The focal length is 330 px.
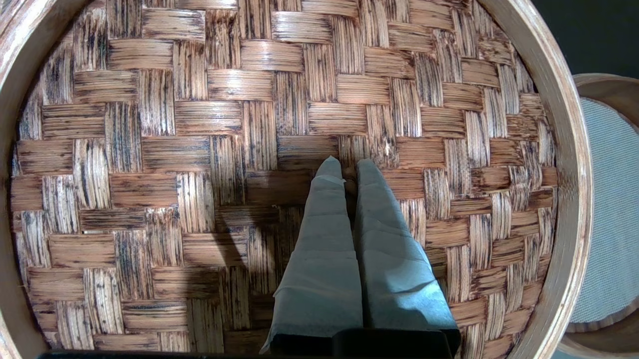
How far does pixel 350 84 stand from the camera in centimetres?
14.7

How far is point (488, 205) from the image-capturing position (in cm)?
16.1

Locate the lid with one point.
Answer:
(199,149)

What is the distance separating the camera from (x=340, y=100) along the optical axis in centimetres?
14.6

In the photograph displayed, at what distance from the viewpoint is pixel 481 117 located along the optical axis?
15.7cm

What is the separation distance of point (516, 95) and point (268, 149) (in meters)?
0.124

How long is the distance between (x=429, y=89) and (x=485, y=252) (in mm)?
85

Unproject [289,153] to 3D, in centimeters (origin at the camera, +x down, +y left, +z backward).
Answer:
(-1.4, 1.4, -14.4)

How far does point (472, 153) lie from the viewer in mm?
158

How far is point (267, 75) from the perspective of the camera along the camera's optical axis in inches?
5.58

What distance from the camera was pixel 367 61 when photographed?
0.149 metres

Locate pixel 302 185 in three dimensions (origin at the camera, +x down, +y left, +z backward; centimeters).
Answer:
(0.0, 0.8, -14.5)

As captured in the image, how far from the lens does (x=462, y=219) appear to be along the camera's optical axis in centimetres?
15.8

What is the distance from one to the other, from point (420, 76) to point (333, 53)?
0.042m
